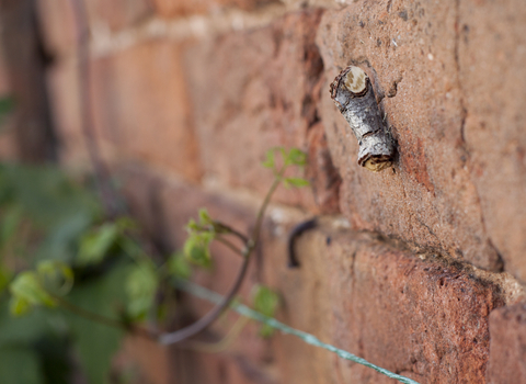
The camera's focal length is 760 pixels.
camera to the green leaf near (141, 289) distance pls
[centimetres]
37.8 cm
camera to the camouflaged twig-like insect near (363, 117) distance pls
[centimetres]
21.5 cm
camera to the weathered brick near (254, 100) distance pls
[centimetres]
29.7 cm
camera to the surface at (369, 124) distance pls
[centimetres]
21.5 cm
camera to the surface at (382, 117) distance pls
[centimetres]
22.0 cm
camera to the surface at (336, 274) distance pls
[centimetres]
25.9 cm
